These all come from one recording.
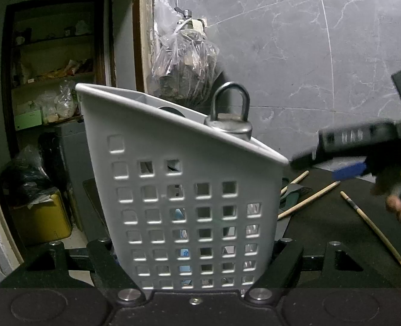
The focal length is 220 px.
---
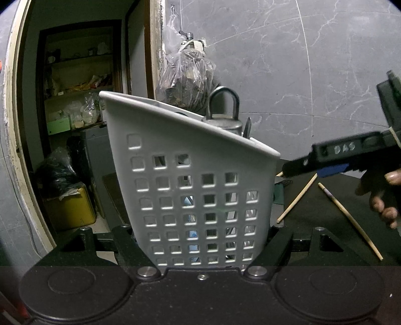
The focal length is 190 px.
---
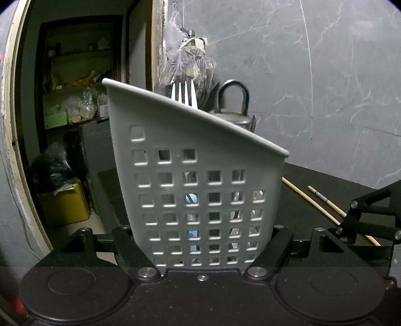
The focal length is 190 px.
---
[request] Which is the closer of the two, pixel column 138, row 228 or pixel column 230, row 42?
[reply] Pixel column 138, row 228.
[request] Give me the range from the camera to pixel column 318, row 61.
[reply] 365 millimeters.
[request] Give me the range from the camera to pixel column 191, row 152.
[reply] 70 millimeters.
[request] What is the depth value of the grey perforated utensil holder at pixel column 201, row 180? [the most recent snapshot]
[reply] 73 millimeters.
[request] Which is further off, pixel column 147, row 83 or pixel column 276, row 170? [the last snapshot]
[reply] Pixel column 147, row 83.
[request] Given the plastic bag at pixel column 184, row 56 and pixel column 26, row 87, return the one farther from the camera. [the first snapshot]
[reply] Pixel column 26, row 87.
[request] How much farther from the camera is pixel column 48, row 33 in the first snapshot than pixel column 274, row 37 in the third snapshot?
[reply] 966 millimeters.
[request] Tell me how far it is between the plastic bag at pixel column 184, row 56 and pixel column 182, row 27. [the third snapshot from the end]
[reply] 192 millimeters.
